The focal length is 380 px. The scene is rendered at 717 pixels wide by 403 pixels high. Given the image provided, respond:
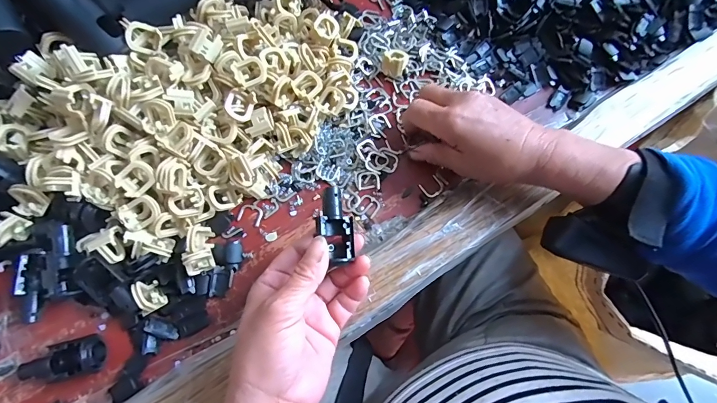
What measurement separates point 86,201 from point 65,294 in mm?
69

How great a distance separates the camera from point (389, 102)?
0.352 meters

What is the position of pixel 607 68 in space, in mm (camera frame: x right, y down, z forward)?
(240, -129, 363)

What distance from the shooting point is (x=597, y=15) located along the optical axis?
0.355m

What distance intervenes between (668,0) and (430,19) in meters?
0.236

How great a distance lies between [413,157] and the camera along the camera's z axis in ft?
1.080

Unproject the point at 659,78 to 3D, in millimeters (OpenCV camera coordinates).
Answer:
(283, -116, 354)

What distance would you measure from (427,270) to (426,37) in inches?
8.82

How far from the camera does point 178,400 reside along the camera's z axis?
0.261 m

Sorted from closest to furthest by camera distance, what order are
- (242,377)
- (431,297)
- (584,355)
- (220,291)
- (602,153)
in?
(242,377), (602,153), (220,291), (584,355), (431,297)

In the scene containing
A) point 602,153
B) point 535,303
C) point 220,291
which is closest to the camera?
point 602,153

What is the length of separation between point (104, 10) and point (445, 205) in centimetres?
30.3

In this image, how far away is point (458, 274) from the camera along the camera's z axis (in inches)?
17.63

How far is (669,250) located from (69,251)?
1.402ft

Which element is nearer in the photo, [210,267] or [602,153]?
[602,153]

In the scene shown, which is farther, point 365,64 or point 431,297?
point 431,297

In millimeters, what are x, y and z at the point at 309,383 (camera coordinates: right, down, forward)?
(-30, 109, 225)

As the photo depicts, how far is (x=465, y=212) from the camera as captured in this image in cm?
30.9

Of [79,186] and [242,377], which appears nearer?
[242,377]

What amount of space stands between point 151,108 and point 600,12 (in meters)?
0.406

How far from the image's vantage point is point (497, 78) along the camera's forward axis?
1.188 ft

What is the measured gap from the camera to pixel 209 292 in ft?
0.962

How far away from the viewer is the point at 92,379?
0.906 ft
